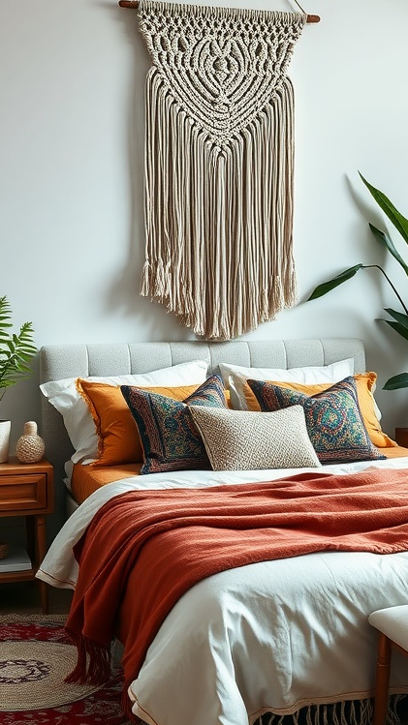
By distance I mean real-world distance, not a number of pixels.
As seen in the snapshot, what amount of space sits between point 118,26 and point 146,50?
16 centimetres

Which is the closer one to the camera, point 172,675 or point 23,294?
point 172,675

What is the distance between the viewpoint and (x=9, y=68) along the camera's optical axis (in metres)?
4.05

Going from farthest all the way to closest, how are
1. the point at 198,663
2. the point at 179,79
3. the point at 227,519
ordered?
the point at 179,79, the point at 227,519, the point at 198,663

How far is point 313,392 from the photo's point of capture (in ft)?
13.2

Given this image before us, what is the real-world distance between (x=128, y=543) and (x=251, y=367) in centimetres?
176

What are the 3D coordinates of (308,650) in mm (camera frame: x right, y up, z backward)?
(262, -722, -2331)

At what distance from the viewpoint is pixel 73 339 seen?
4193 millimetres

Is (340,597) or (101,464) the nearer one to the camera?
(340,597)

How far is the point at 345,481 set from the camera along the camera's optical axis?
3.12 meters

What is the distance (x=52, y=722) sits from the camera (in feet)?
8.96

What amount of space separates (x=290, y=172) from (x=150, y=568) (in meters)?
2.44

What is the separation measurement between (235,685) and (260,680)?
9 cm

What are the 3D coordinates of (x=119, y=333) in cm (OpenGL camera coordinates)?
(-39, 13, -427)

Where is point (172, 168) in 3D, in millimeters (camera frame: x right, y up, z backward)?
(-142, 885, -4250)

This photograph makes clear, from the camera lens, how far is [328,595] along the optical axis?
238cm

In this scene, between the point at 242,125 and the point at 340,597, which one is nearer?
the point at 340,597

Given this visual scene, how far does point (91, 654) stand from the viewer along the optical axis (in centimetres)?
293

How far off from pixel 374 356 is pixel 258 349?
704mm

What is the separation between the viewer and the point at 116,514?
2.95 meters

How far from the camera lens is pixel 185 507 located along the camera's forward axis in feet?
9.19

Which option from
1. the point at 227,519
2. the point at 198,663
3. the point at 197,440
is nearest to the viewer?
the point at 198,663

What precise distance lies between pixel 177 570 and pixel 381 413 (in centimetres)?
253
